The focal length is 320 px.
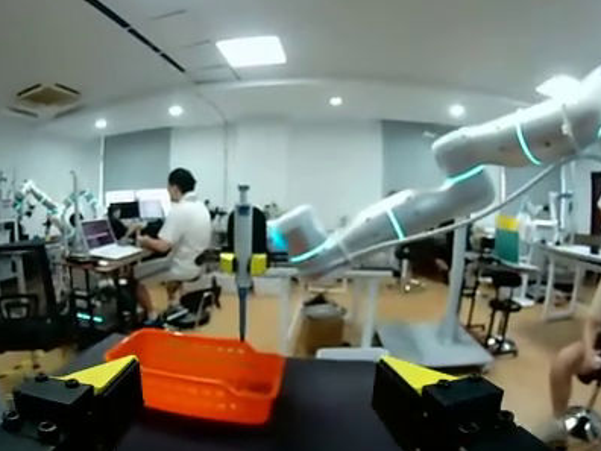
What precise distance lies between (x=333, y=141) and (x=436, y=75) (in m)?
2.304

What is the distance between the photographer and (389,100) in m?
4.198

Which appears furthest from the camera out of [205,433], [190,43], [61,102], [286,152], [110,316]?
[286,152]

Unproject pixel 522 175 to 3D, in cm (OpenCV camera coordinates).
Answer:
(422.2, -98.0, 497.2)

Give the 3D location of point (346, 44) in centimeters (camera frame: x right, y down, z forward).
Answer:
(50.6, -177.0, 280.1)

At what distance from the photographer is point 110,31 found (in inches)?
80.24

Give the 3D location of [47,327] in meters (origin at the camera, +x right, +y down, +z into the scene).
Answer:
(-1.156, 0.467, 1.098)

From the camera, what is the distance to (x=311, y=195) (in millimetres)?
5334

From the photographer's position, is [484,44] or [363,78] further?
[363,78]

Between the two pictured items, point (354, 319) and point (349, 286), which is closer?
point (354, 319)

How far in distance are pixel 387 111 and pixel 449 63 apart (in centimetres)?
179.8

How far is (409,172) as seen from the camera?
17.329 ft

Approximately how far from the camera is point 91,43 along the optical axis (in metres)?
2.140

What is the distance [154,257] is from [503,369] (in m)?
2.865

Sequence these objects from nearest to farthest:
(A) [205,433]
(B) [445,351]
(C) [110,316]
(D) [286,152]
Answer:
(A) [205,433]
(B) [445,351]
(C) [110,316]
(D) [286,152]

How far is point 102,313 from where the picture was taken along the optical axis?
221.9cm

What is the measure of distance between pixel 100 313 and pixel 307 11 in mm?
3015

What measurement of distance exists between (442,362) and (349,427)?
1.799m

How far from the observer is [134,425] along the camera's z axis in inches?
14.84

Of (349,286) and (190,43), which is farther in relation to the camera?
(349,286)

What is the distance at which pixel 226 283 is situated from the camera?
362.3 cm

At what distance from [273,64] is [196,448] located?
3610mm

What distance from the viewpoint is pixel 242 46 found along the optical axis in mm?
2668
